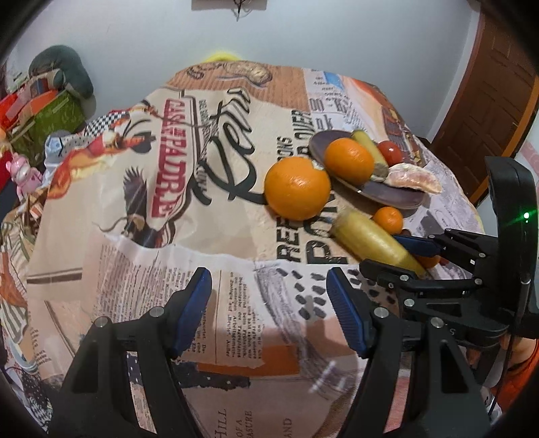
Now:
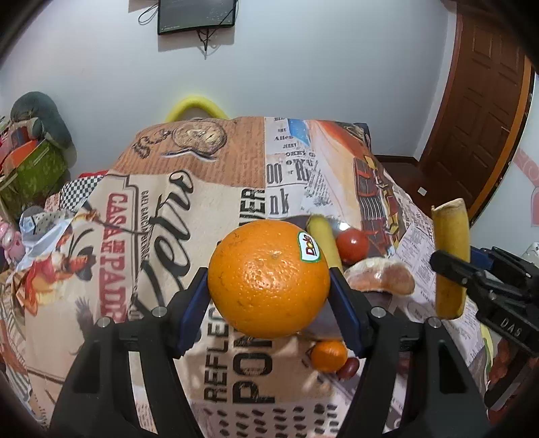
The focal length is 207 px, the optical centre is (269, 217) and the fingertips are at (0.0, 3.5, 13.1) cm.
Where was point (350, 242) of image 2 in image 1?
[388, 150]
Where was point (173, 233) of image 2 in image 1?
[238, 124]
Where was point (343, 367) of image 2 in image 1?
[401, 232]
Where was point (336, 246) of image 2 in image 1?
[378, 150]
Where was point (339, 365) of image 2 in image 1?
[398, 231]
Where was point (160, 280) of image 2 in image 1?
[227, 154]
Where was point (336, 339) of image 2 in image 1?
[392, 206]
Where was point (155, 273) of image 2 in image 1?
[223, 147]
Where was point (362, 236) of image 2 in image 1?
[397, 148]
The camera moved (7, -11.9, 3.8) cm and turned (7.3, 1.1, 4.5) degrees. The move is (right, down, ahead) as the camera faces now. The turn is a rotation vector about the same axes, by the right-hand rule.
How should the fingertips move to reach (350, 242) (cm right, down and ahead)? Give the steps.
Same point in image 1: (388, 150)
Lens distortion: too large to triangulate
Depth ≈ 25.5 cm
Right of the camera ≈ 10.5 cm
Down from the camera ≈ 3.3 cm
From the fingertips = (right, down, depth) − fingertips = (10.5, 3.3, 25.5) − (0.0, 3.5, 13.1) = (10.5, -0.2, 12.4) cm
Is that point where the fingertips would close? no
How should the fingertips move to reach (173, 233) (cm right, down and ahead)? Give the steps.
Same point in image 1: (238, 124)
Lens distortion: too large to triangulate
Depth ≈ 26.3 cm
Right of the camera ≈ -13.2 cm
Down from the camera ≈ 2.2 cm
From the fingertips = (right, down, depth) − fingertips = (-13.2, 2.2, 26.3) − (0.0, 3.5, 13.1) = (-13.2, -1.3, 13.2) cm
Is that point where the fingertips would close? no
